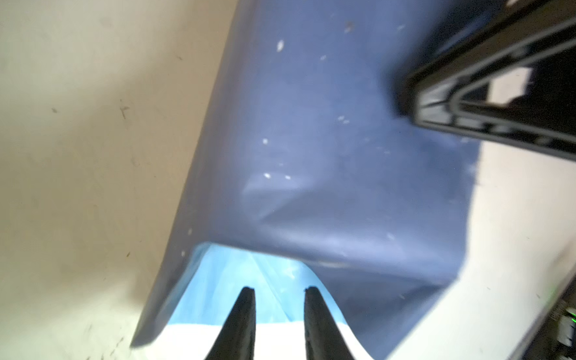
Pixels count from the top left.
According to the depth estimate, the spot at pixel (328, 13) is 7.5 cm from the camera.
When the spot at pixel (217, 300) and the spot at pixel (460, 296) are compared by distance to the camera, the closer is the spot at pixel (217, 300).
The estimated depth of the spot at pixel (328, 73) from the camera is 7.7 cm.
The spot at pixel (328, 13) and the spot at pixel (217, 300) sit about 15.0 cm from each other.
